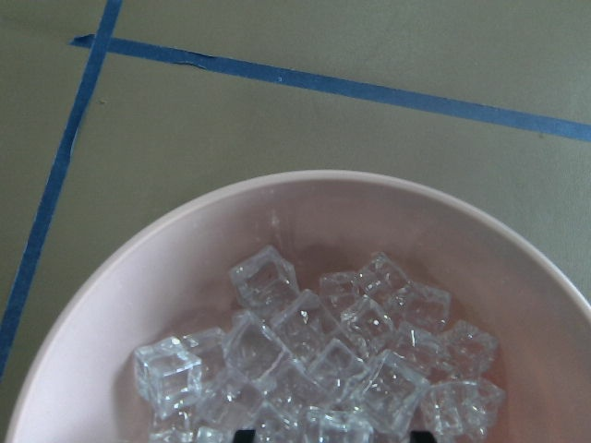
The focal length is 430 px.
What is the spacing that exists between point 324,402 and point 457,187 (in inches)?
5.45

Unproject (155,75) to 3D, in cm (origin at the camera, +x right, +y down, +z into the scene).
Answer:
(-8.5, -8.7, 25.7)

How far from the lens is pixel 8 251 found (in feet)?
0.79

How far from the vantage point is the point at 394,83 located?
25.3cm

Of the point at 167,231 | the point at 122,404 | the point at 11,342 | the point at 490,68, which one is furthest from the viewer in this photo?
the point at 490,68

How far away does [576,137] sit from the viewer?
9.64 inches

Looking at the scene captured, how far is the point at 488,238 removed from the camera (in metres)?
0.15

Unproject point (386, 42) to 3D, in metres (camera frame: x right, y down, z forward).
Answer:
(0.054, -0.107, 0.257)

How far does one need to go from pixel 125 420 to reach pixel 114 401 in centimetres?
1.1

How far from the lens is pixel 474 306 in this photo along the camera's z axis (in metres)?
0.18

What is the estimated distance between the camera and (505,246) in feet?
0.48

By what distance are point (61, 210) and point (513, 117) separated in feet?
0.87

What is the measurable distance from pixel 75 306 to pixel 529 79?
0.26 meters

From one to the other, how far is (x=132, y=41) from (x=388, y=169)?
6.82 inches

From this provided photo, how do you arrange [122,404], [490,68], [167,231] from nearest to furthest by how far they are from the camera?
[167,231], [122,404], [490,68]

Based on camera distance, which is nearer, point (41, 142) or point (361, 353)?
point (361, 353)

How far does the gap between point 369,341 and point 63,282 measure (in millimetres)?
171

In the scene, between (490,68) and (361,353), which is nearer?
(361,353)

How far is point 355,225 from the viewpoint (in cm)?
17.3

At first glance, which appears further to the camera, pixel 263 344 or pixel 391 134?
pixel 391 134

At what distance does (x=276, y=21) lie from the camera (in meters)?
0.26

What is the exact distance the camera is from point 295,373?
0.596 ft

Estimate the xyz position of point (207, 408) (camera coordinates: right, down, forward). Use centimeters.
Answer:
(-3.8, 8.0, 18.2)
